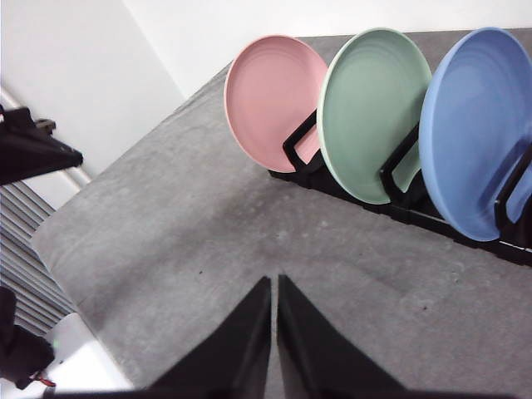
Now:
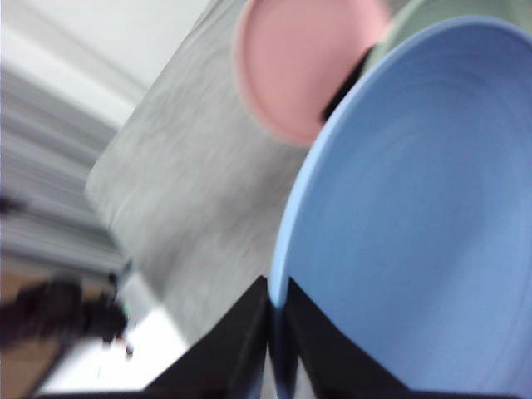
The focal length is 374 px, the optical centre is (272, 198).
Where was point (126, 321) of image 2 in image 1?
[53, 356]
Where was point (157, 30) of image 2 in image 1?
[129, 135]
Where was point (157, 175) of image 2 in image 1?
[115, 220]
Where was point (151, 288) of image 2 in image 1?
[89, 319]
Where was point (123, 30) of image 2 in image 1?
[97, 130]
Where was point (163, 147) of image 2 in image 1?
[126, 198]
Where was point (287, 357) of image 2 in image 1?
on the gripper
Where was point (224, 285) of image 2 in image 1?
[174, 304]
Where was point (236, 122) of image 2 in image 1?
[202, 174]
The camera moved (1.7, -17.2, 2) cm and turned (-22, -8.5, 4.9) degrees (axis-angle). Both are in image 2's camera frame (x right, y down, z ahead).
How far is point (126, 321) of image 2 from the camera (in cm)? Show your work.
Same point in image 1: (53, 356)
Lens distortion: small
Without the rotation = (53, 356) rotated by (22, 8.5, -4.9) degrees = (143, 212)
Shift in y = 212 - 321 = -109 px
Pixels from centre = 212 - 198 = 14 px
Depth = (focal length * move down - pixels from centre * move ahead) / shift = (374 * (-17.2) - 14 * 2) / (-109) = (-6432.8 - 28) / (-109) = -6460.8 / (-109) = 59.3 cm
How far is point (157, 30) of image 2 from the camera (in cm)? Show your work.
Same point in image 1: (129, 135)
Lens distortion: small
Without the rotation = (129, 135) rotated by (22, 8.5, -4.9) degrees = (163, -12)
Shift in y = -12 - 30 = -42 px
Pixels from centre = -12 - 198 = -210 px
Depth = (focal length * move down - pixels from centre * move ahead) / shift = (374 * (-17.2) - (-210) * 2) / (-42) = (-6432.8 - (-420)) / (-42) = -6012.8 / (-42) = 143.2 cm
